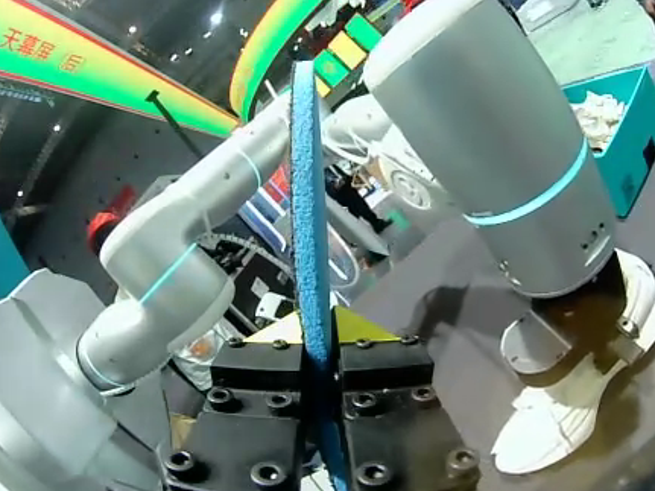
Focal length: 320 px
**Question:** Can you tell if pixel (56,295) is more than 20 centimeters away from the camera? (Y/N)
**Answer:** Y

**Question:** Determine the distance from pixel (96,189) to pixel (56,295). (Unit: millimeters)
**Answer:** roughly 7319 millimeters

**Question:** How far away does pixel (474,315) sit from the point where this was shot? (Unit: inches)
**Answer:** roughly 23.4 inches

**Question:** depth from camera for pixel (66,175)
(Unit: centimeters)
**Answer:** roughly 556.6 centimeters

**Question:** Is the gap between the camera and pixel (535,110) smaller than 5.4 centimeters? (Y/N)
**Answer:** N

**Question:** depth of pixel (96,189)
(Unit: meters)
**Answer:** roughly 5.854 meters

